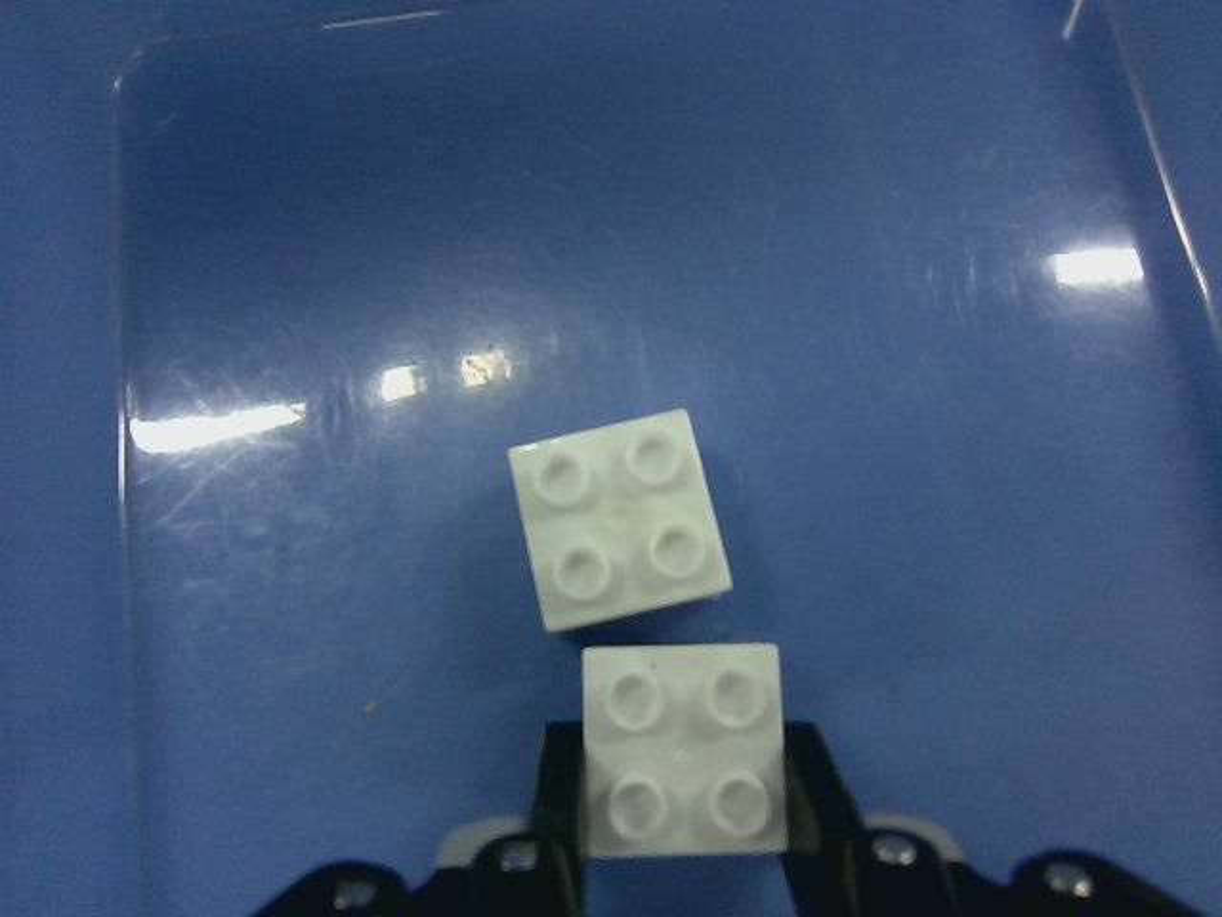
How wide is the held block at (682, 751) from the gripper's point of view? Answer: That'd be about 3.2 cm.
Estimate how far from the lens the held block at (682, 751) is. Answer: Approximately 14.1 cm.
